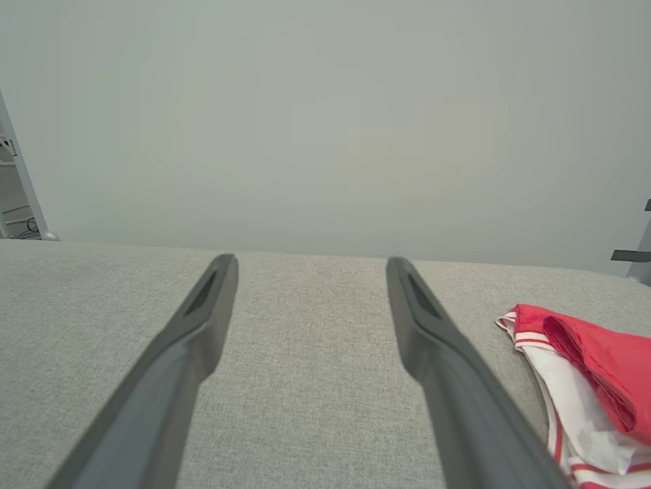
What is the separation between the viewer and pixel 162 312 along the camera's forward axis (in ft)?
1.166

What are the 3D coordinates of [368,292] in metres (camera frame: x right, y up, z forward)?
(0.045, -0.051, 0.400)

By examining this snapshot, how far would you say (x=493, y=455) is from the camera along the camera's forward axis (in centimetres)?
6.0

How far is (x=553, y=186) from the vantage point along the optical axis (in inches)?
24.02

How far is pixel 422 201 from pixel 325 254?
20.5 centimetres

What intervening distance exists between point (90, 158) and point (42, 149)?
0.374ft

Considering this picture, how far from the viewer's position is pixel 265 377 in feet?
0.944

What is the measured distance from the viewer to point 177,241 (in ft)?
2.521

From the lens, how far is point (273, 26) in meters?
0.551

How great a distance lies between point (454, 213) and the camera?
65.4cm

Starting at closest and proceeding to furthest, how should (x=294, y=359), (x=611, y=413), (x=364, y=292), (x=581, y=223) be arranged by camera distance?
(x=611, y=413) < (x=294, y=359) < (x=364, y=292) < (x=581, y=223)

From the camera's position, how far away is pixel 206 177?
68.8 cm

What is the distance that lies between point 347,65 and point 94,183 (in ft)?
1.834

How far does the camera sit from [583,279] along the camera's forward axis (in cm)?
45.7

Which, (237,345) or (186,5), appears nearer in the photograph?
(237,345)

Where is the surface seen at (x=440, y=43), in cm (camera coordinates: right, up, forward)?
(16.5, 28.9, 53.4)

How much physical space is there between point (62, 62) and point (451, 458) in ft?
2.724

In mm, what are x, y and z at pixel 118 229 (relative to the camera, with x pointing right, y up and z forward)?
(-452, 32, 780)

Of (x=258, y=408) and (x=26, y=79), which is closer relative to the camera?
(x=258, y=408)

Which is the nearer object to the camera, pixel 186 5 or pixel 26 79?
pixel 186 5

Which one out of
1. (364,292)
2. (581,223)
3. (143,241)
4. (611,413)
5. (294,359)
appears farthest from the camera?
(143,241)

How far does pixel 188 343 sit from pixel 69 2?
2.526ft
